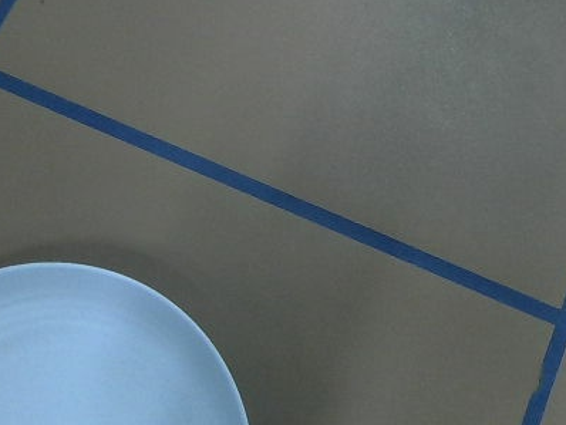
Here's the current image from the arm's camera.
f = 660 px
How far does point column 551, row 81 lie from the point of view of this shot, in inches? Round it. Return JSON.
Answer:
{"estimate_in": 16}
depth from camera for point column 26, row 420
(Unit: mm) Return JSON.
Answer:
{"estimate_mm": 394}
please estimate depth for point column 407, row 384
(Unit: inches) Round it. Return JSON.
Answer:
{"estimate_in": 15}
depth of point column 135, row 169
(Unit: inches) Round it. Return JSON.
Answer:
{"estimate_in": 16}
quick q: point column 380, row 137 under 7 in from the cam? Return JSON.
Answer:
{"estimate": false}
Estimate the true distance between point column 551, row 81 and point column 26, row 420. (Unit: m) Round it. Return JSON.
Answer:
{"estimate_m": 0.37}
